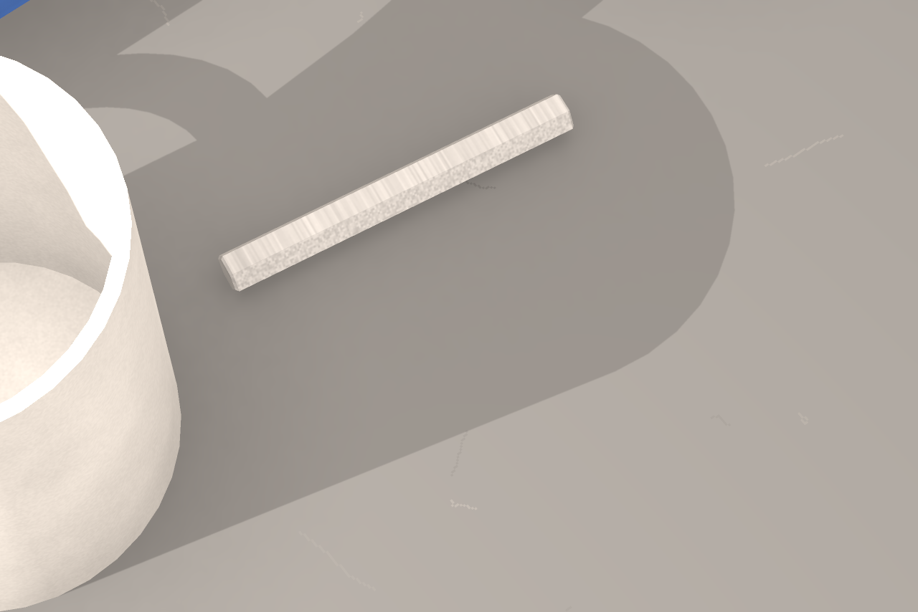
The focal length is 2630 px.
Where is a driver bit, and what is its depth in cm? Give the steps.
Location: (395, 192)
Endpoints: (224, 275), (568, 109)
Size in pixels = sqrt((568 - 224)^2 + (275 - 109)^2) = 382 px
True size: about 8.0 cm
Depth = focal length * true size / size in pixels = 2630 * 8.0 / 382 = 55.1 cm
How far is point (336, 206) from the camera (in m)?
0.537
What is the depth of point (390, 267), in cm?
54.0
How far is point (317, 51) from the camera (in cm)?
56.1
